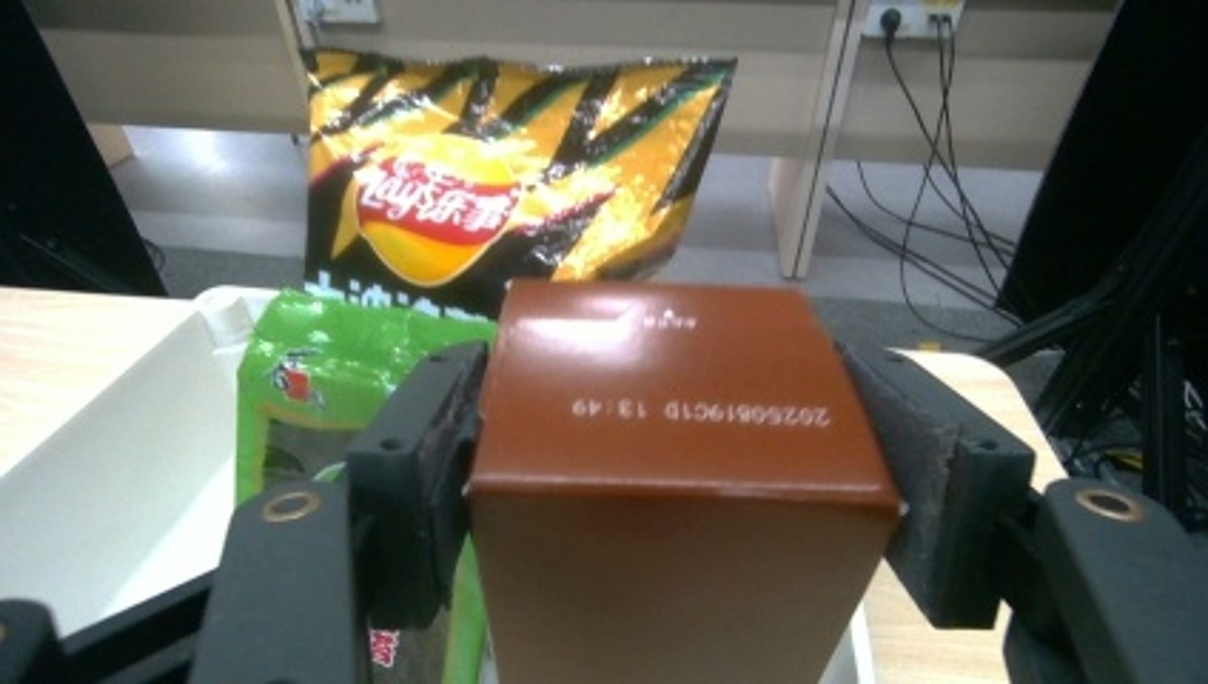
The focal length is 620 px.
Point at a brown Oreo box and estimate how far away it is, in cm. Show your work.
Pixel: (685, 494)
Edge pixels: (471, 483), (890, 483)
Size in pixels = 890 - 471 = 419 px
Actual size ~ 5.0 cm
Distance = focal length * actual size / size in pixels = 620 * 5.0 / 419 = 7.4 cm
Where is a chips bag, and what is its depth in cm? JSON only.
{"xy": [500, 172], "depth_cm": 20.3}
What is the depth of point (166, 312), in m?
0.43
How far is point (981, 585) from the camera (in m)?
0.07
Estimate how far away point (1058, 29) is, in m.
1.19
